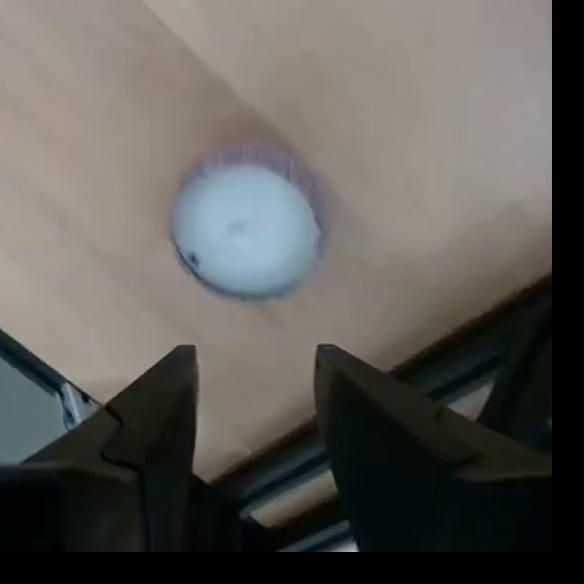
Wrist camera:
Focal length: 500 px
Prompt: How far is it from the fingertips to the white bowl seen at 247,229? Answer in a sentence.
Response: The gap between the jaw tips and the white bowl seen at 247,229 is about 90 mm.

